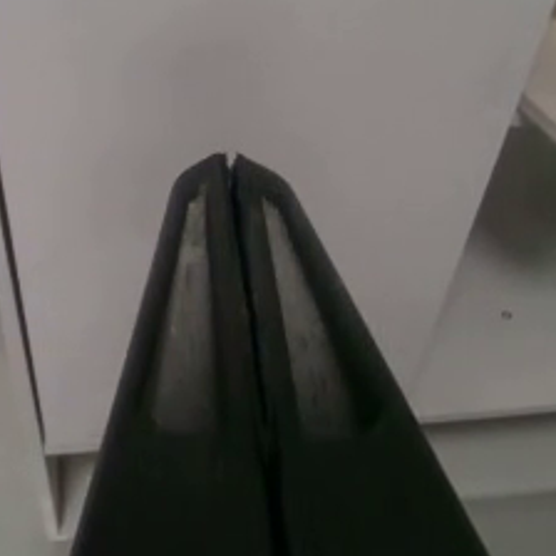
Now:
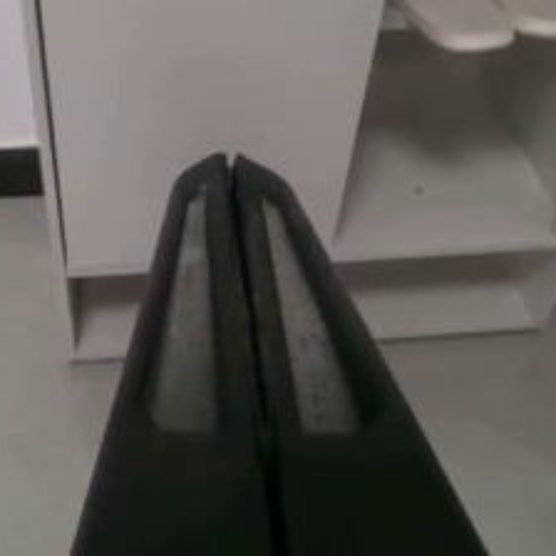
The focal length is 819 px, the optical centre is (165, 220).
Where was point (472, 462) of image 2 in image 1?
out of view
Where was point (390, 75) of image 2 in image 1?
hidden
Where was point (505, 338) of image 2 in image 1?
out of view
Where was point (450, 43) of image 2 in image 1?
out of view
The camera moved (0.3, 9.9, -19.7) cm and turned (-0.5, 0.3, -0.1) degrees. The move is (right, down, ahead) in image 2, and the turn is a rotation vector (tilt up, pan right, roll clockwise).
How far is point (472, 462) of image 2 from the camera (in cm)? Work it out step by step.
In image 1: out of view, so can't triangulate
Depth ~ 77.8 cm
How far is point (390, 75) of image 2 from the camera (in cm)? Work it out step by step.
In image 1: hidden, so can't triangulate
Depth ~ 95.2 cm
